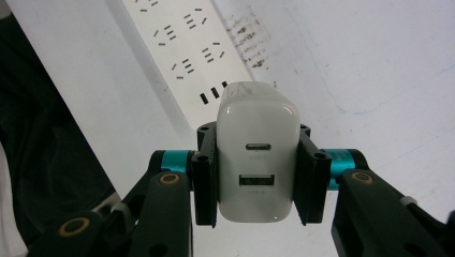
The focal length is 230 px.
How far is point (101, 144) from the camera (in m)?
0.30
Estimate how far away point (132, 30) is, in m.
0.28
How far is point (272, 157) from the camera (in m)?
0.09
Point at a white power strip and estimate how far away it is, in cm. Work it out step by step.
Location: (182, 31)
Endpoints: (158, 66), (225, 29)
Size in pixels = √((225 - 158)² + (66 - 29)²) = 77 px
Physical size ≈ 8.4 cm
Distance from the camera = focal length · physical size / size in pixels = 230 · 8.4 / 77 = 25.1 cm
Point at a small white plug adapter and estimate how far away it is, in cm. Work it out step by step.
Location: (258, 120)
Endpoints: (218, 152), (296, 152)
Size in pixels = 296 - 218 = 78 px
Physical size ≈ 3.0 cm
Distance from the camera = focal length · physical size / size in pixels = 230 · 3.0 / 78 = 8.8 cm
